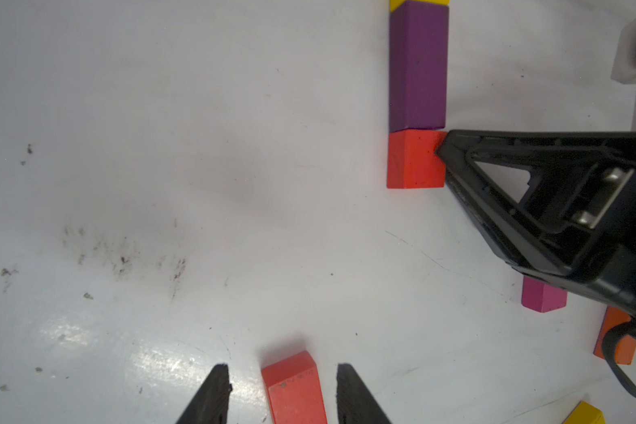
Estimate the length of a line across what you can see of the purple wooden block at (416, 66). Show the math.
Physical size: about 3.1 cm
Edges: (389, 66), (447, 67)
Apparent size = sqrt((447 - 389)^2 + (67 - 66)^2) = 58 px
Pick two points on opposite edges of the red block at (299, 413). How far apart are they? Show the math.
Physical size: about 2.9 cm
Edges: (273, 420), (324, 408)
Apparent size = sqrt((324 - 273)^2 + (420 - 408)^2) = 52 px
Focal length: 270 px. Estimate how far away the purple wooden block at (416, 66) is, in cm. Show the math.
Distance = focal length * physical size / apparent size = 270 * 3.1 / 58 = 14.4 cm
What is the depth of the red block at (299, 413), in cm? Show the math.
Distance = focal length * physical size / apparent size = 270 * 2.9 / 52 = 15.1 cm
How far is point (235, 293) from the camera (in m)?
0.144
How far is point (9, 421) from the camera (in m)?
0.121
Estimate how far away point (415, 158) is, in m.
0.149
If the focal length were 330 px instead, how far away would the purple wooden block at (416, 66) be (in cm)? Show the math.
Distance = focal length * physical size / apparent size = 330 * 3.1 / 58 = 17.6 cm
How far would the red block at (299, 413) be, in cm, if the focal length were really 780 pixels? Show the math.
Distance = focal length * physical size / apparent size = 780 * 2.9 / 52 = 43.5 cm
